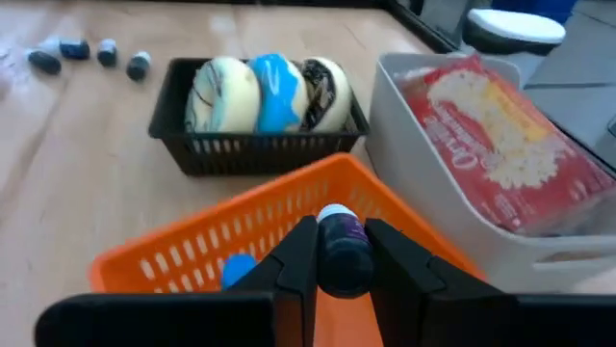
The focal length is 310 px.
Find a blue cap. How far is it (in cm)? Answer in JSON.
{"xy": [241, 263], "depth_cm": 12.6}
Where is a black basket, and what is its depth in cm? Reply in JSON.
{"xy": [213, 153], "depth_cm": 21.8}
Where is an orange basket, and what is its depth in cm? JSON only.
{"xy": [169, 261], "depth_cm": 15.2}
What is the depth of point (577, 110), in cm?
209.0
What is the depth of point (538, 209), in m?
0.194
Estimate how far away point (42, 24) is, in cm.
40.0
